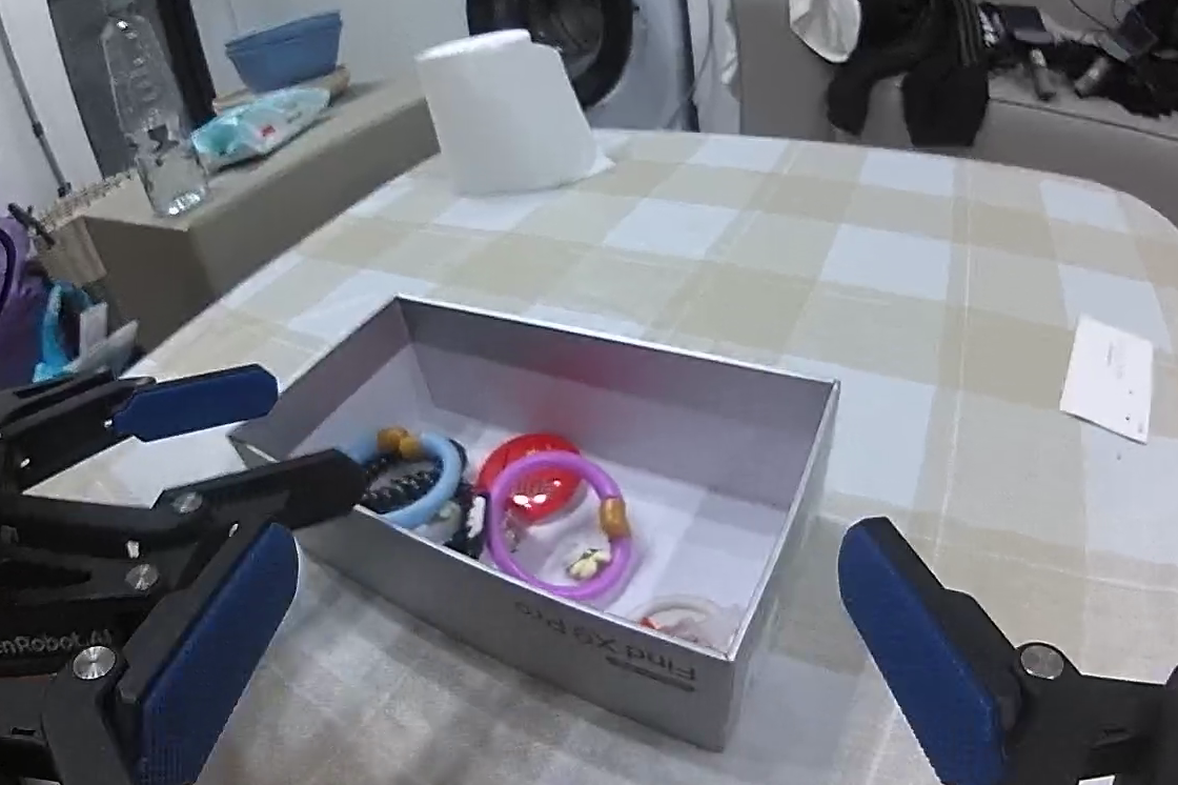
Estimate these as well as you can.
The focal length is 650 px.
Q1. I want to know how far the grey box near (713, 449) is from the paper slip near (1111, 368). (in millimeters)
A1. roughly 220 mm

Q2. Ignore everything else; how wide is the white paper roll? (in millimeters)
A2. roughly 117 mm

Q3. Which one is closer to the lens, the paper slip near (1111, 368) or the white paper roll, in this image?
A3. the paper slip

